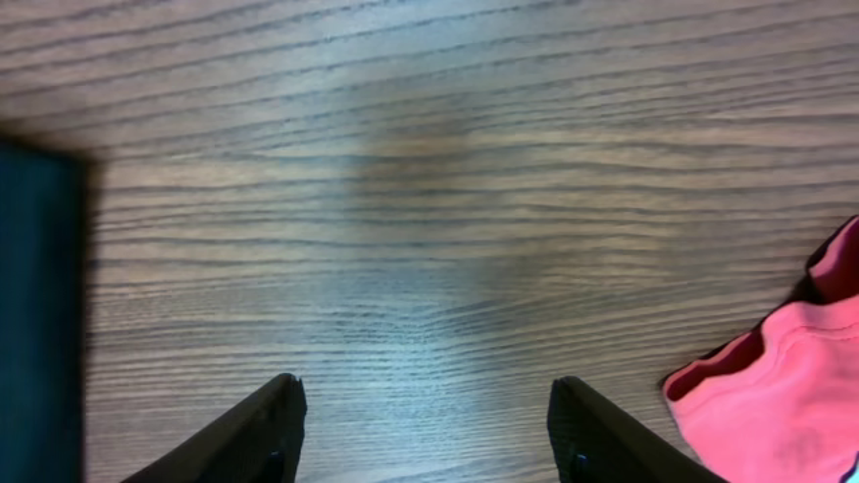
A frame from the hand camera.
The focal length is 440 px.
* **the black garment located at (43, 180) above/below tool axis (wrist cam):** up 2.2 centimeters
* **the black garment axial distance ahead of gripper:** 9.0 centimeters
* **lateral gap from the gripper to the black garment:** left 15.0 centimeters
